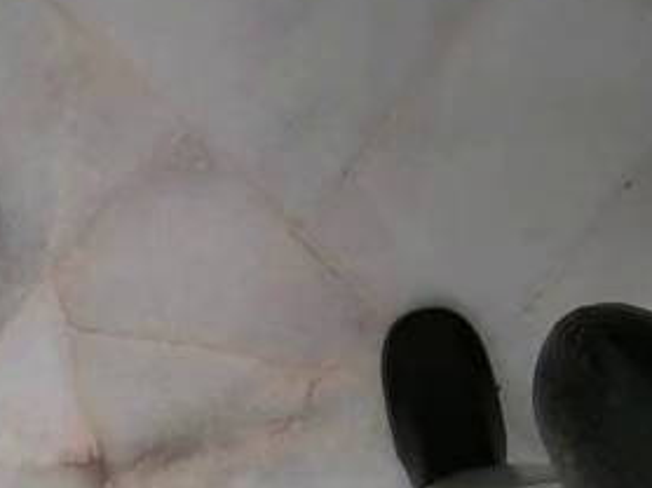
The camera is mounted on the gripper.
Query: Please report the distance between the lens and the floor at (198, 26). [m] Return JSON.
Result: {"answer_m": 0.676}
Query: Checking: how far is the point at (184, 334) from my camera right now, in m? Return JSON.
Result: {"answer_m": 0.674}
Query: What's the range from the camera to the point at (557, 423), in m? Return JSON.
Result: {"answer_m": 0.103}
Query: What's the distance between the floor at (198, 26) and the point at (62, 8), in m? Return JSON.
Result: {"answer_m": 0.101}
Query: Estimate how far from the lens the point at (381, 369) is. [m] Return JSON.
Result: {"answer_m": 0.668}
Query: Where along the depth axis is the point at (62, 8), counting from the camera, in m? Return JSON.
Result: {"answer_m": 0.680}
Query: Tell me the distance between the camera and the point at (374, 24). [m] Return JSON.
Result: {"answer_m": 0.673}
